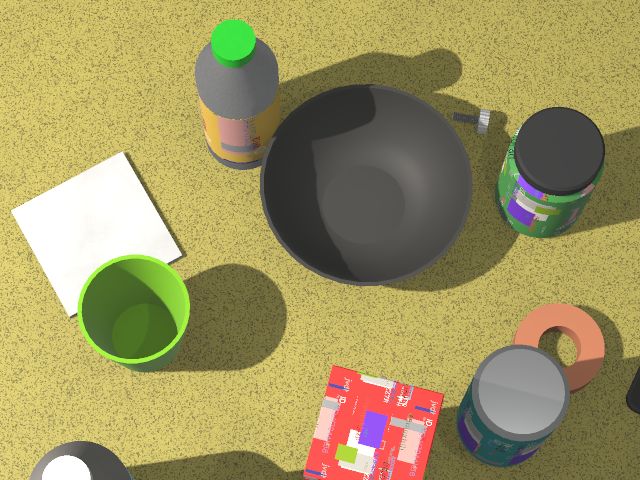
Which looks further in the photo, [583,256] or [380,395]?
[583,256]

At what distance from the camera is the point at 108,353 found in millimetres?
1121

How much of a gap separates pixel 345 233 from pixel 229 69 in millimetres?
191

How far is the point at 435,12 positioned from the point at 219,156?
8.41 inches

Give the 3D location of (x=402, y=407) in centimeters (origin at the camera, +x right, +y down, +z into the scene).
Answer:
(5.0, 10.2, 97.6)

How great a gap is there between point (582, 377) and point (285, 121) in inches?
11.44

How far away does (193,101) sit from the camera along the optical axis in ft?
4.141

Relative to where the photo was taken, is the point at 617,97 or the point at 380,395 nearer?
the point at 380,395

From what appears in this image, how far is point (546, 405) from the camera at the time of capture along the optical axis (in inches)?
42.18

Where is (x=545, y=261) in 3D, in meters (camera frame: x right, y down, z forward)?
(0.172, 0.016, 1.227)

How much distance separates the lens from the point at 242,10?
1285 millimetres

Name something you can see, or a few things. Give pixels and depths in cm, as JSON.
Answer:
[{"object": "can", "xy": [512, 405], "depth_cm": 107.1}, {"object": "bolt", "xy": [475, 119], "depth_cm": 124.7}]

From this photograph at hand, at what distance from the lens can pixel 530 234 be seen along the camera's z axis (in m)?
1.221

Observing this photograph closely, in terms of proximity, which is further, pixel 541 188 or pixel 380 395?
pixel 541 188

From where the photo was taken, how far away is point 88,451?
103.5cm

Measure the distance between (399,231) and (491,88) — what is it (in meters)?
0.141

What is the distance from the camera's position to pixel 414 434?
0.971 metres

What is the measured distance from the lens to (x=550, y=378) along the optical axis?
1077mm
